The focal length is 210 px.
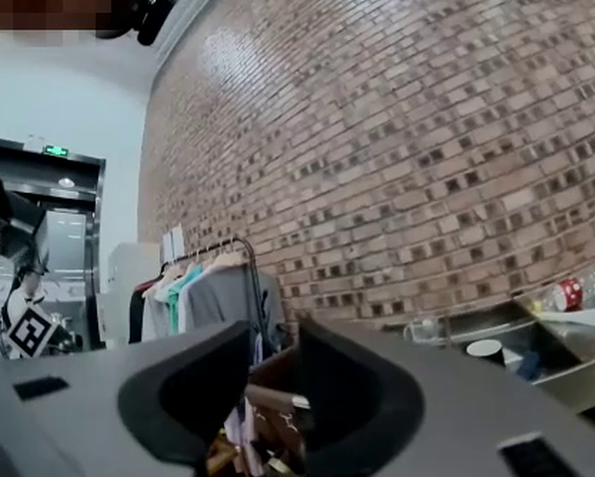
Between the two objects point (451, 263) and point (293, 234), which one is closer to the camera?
point (451, 263)

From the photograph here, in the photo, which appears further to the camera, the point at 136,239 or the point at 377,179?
the point at 136,239

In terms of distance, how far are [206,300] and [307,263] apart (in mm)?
474

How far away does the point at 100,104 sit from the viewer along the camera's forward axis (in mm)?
2363

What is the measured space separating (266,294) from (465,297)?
733 mm

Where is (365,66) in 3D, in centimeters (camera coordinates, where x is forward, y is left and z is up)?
(82.3, -34.9, 80.9)

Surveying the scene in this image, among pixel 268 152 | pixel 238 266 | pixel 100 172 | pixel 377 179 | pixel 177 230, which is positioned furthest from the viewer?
pixel 100 172

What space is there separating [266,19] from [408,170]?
1780 millimetres

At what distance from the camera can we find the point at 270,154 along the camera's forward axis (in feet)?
3.812

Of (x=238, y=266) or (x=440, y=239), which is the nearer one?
(x=440, y=239)

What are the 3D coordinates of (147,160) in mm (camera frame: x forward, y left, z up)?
(2624, 2236, 1126)

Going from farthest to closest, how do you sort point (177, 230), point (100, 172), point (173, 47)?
1. point (173, 47)
2. point (100, 172)
3. point (177, 230)

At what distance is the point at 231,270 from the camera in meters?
0.925

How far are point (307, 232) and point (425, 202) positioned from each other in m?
0.519

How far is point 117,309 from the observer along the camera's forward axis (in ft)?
5.182

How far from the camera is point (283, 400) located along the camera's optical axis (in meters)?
0.415

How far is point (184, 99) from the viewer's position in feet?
6.545

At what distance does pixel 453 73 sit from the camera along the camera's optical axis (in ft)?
2.025

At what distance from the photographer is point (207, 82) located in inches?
67.17

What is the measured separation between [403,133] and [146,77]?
506.4 cm

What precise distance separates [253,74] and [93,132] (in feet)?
10.311

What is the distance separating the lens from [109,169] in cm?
251.2

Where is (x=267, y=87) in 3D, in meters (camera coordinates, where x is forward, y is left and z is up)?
(1.195, 0.183, 0.986)
